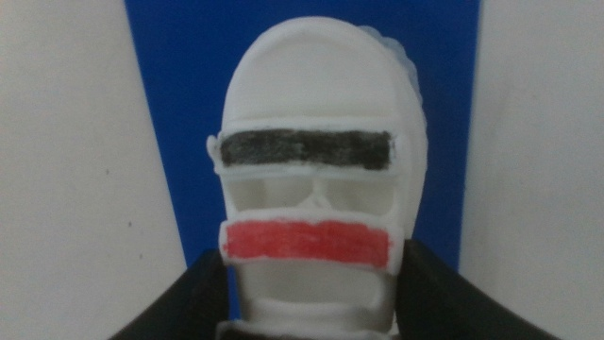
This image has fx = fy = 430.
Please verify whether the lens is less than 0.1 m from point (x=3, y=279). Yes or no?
no

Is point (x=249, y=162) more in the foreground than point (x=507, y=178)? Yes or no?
yes

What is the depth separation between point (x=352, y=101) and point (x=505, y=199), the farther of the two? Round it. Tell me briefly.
0.05 m, approximately.

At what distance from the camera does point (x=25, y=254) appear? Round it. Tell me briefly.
The depth is 0.17 m.

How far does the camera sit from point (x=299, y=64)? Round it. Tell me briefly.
0.11 m.

